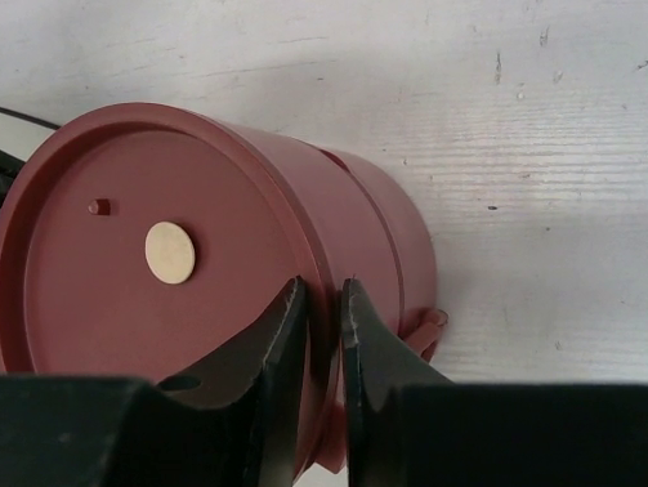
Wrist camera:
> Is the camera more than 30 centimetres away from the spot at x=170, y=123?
No
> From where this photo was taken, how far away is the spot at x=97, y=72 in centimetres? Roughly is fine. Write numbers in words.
Thirty-five centimetres
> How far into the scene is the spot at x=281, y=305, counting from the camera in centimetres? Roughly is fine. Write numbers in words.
Twelve centimetres
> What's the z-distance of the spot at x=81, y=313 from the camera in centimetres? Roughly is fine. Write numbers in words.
Nineteen centimetres
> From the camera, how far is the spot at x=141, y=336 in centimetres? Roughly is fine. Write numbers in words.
Eighteen centimetres
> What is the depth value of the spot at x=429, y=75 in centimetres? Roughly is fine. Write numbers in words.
Twenty-six centimetres
